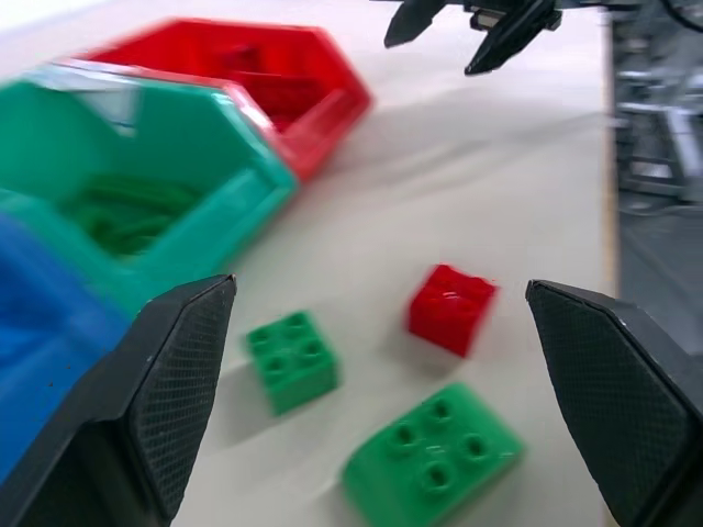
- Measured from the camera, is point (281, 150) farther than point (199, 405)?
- yes
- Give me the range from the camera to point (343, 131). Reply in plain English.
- The estimated depth of point (343, 131) from the camera is 29.1 centimeters.
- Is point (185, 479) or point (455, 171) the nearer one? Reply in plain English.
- Checking point (185, 479) against point (455, 171), the one with less depth is point (185, 479).
